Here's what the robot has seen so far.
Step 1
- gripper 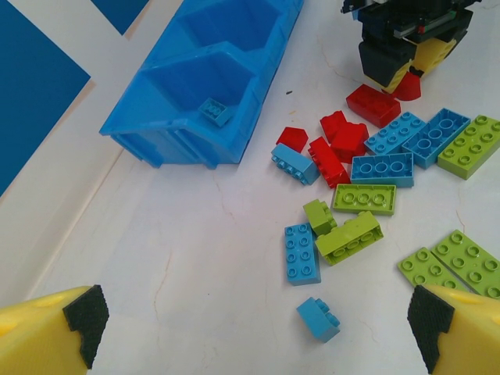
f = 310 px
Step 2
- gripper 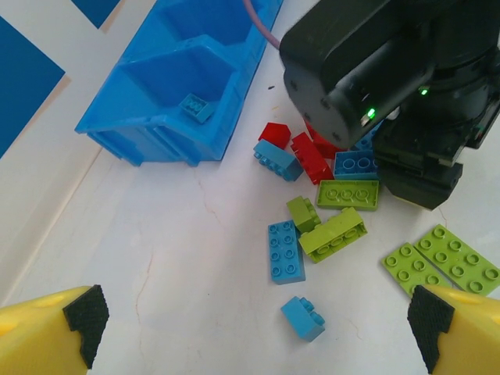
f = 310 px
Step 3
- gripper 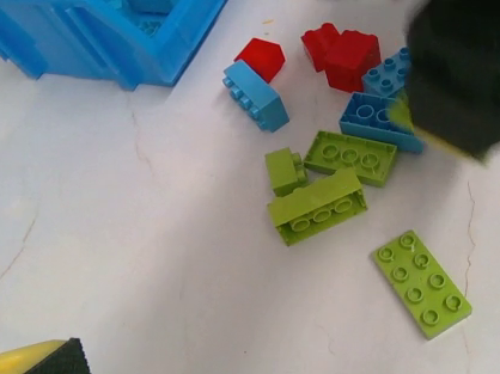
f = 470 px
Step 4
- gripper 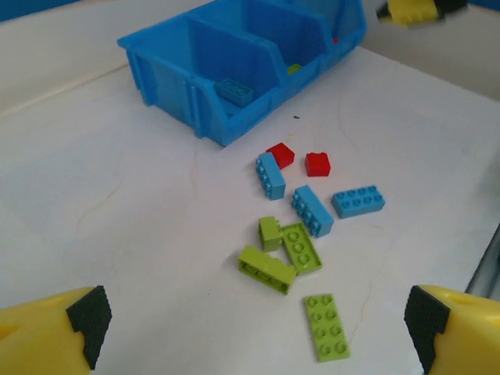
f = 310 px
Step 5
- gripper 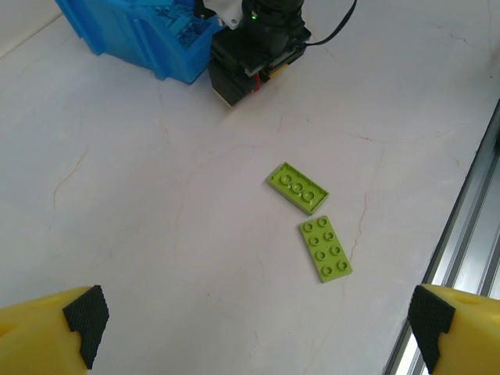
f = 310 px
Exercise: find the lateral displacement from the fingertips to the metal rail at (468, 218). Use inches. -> right 9.1 inches
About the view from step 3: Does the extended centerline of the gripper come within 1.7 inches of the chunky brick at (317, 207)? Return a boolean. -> false
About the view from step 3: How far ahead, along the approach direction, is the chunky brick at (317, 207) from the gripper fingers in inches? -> 8.0 inches
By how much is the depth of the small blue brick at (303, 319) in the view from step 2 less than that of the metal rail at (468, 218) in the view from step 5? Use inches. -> 2.0 inches
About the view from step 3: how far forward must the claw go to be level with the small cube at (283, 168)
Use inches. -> 9.3 inches
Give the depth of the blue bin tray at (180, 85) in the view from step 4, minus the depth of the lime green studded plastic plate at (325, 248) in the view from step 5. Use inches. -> 5.5 inches
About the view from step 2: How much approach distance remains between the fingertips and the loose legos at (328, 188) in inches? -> 9.7 inches
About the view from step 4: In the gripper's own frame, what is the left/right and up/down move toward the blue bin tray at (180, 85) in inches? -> left 4.2 inches, then up 0.4 inches
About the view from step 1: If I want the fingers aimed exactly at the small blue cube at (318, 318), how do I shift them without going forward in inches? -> right 2.3 inches, then down 6.2 inches
